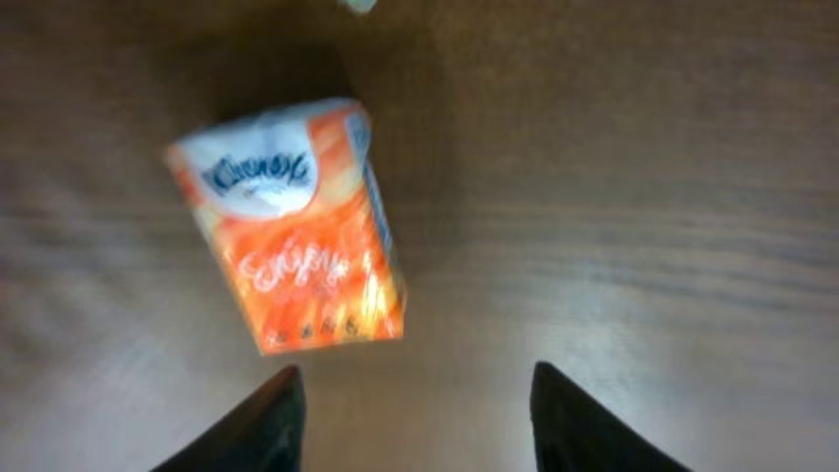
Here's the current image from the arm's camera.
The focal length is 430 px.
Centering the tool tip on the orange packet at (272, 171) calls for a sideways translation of 3.8 centimeters left.
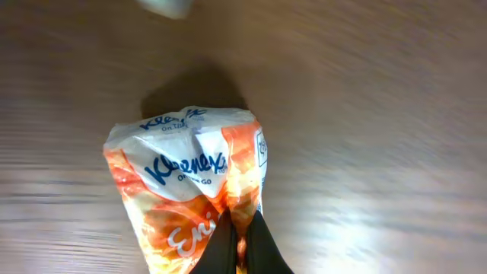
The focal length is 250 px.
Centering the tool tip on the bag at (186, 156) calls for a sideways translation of 1.8 centimeters left.
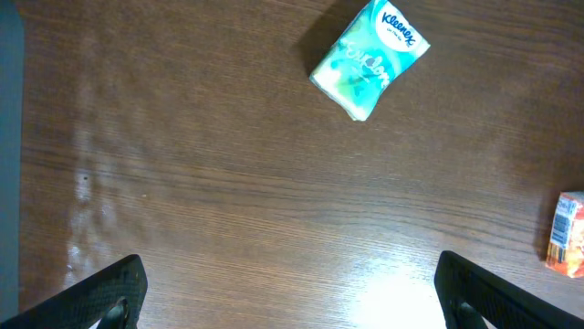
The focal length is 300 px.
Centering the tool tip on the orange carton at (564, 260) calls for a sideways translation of 24.9 centimeters right.
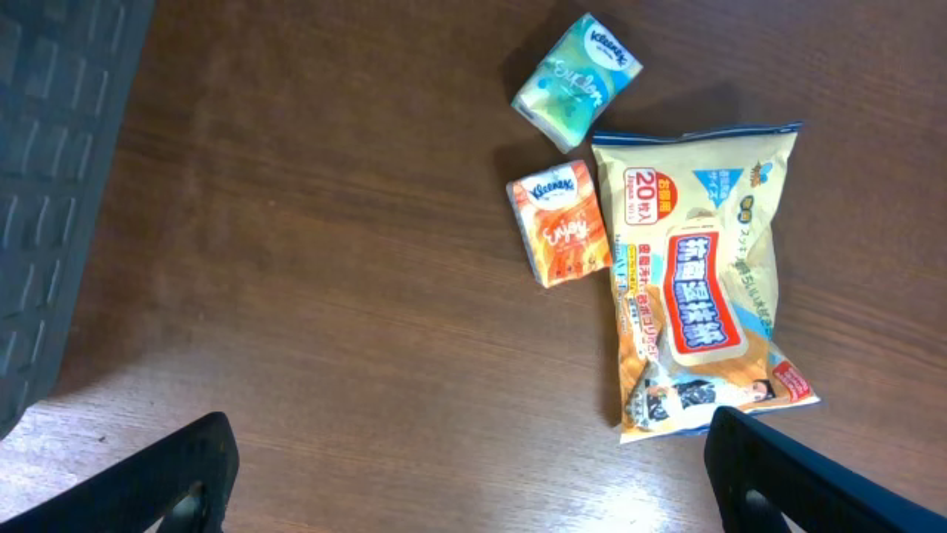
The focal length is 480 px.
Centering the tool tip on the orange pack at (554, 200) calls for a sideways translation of 5.1 centimeters right.
